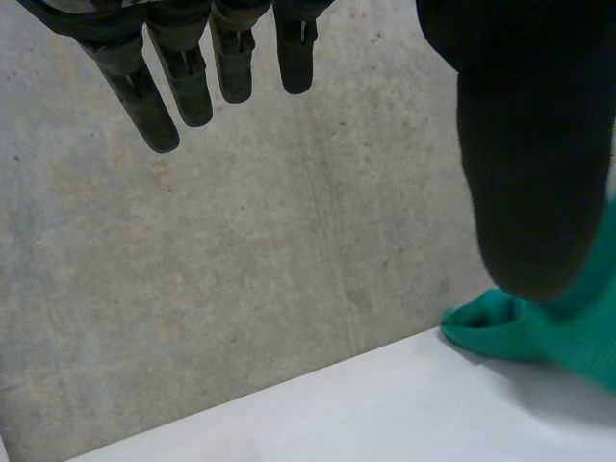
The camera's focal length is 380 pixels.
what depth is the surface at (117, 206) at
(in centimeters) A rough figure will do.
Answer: 60 cm
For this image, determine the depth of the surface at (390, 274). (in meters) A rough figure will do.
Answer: 0.73 m
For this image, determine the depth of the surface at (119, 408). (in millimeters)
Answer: 609 mm
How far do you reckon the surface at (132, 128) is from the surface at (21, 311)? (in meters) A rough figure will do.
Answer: 0.33 m
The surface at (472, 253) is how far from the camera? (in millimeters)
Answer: 774 mm
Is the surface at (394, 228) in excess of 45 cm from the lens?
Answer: yes
